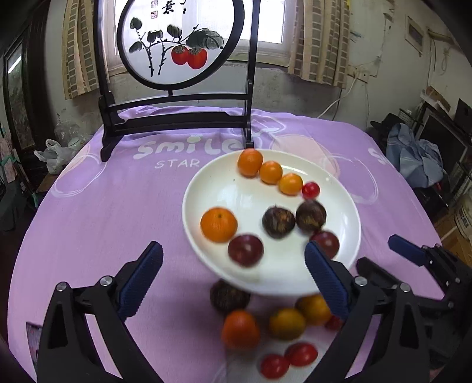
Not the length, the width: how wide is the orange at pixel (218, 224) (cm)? Somewhere near 4.4 centimeters.
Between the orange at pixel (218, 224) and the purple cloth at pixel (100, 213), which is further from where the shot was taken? The purple cloth is the farther one.
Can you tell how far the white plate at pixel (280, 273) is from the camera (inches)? Approximately 7.7 inches.
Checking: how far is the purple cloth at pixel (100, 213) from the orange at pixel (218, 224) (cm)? 20.4 centimeters
